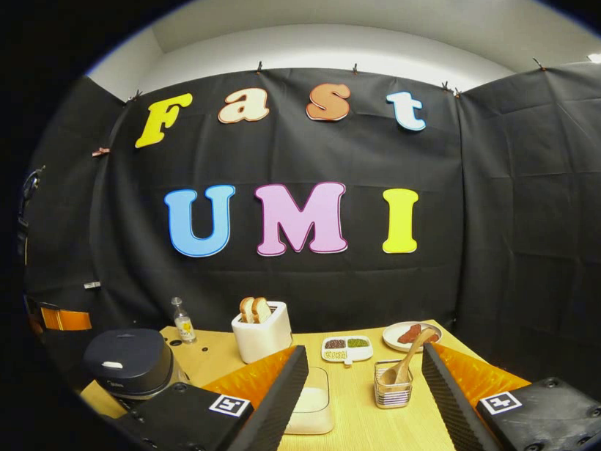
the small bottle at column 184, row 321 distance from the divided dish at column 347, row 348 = 57.8 centimetres
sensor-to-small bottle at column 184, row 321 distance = 70.6 centimetres
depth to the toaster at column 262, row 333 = 57.0 centimetres
